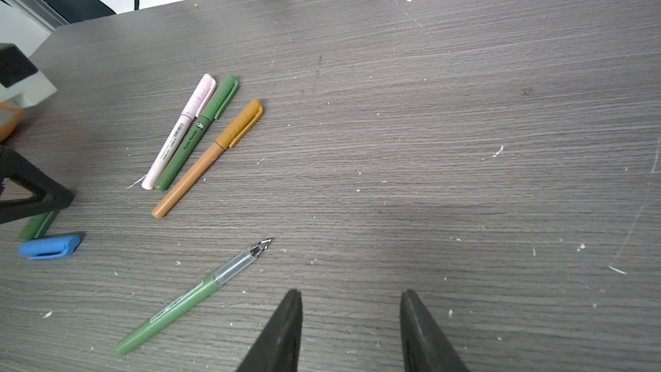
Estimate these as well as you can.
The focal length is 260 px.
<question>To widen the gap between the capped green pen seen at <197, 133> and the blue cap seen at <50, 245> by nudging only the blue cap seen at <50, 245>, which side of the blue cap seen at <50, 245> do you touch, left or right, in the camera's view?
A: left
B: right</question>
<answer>B</answer>
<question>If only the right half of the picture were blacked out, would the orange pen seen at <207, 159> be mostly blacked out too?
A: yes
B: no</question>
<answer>B</answer>
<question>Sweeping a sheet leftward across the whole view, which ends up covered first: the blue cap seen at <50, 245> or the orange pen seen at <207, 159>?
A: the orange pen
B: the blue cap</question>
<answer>A</answer>
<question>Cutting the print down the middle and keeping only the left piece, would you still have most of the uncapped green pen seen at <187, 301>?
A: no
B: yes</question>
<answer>B</answer>
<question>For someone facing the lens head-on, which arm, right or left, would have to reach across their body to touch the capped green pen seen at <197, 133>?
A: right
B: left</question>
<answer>B</answer>
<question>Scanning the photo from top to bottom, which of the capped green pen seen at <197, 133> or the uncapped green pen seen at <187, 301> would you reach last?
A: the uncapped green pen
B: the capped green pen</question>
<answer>A</answer>
